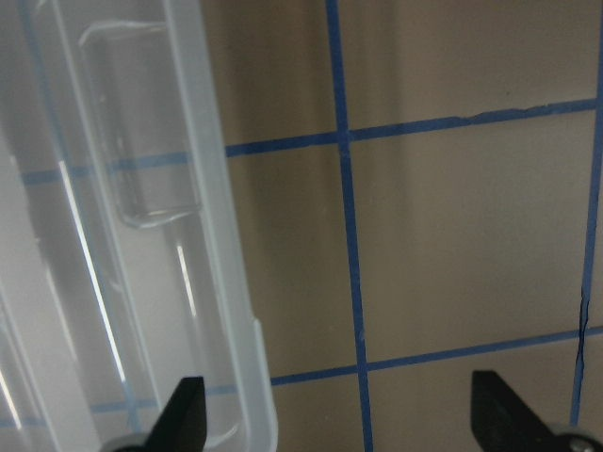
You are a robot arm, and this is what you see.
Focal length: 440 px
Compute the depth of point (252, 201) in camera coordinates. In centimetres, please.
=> 40.2 cm.
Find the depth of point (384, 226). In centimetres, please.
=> 41.9 cm.
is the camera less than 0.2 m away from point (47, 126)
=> No.
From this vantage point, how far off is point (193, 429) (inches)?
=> 5.1 in.
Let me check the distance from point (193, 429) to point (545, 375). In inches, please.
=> 18.8 in.
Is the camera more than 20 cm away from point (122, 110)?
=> Yes.
